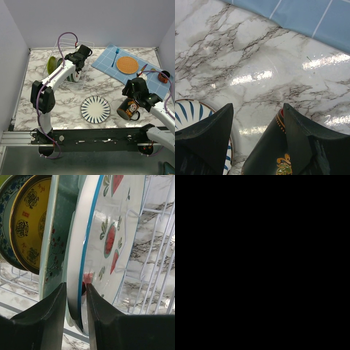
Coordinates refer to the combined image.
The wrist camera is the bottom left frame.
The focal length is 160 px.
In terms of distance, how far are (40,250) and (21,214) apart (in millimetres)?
62

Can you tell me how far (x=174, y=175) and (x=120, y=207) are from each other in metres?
0.14

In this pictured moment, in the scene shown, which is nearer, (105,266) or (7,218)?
(105,266)

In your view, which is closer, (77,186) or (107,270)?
(77,186)

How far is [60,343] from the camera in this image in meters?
0.12

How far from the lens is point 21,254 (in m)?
0.21

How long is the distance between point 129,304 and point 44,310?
0.24 meters

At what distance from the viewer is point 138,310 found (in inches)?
11.58

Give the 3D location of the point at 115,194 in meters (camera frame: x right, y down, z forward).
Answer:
(0.027, -0.065, 0.154)

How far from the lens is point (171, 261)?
0.665 ft

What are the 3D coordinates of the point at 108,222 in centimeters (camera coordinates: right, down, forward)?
(2.0, -3.9, 15.6)

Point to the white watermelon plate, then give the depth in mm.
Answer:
(114, 228), 174 mm

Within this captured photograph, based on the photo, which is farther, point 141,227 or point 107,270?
point 141,227

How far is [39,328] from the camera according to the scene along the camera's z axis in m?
0.06

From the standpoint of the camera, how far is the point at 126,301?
0.978ft

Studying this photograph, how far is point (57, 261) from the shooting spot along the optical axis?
6.74 inches

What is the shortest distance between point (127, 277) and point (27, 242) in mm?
181

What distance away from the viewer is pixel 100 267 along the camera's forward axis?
0.542ft
